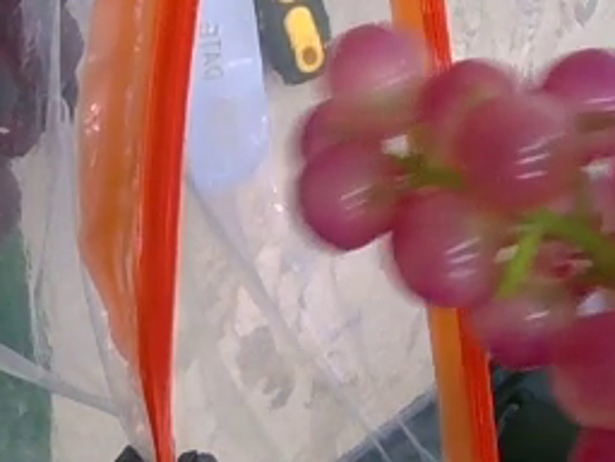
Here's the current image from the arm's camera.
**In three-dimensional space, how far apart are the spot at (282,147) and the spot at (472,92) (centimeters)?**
30.5 centimeters

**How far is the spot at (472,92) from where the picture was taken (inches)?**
6.5 inches

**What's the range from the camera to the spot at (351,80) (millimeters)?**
172 millimeters

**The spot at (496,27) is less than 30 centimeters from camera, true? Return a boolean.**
false

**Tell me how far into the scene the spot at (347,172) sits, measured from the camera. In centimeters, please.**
16.8 centimeters

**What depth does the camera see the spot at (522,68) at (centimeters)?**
60.3 centimeters

